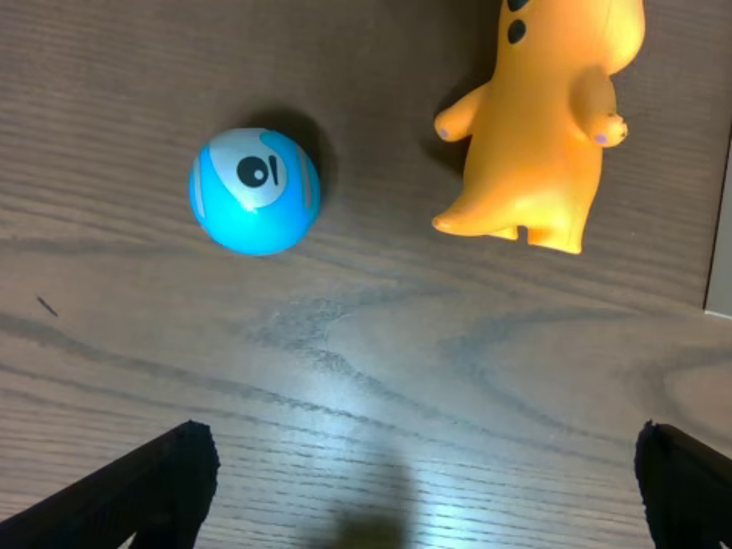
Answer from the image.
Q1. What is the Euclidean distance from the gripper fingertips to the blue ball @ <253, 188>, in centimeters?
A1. 14.9 centimeters

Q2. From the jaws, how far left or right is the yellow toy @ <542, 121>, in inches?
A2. 2.0 inches right

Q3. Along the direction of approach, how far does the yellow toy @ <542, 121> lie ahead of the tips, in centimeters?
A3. 14.5 centimeters

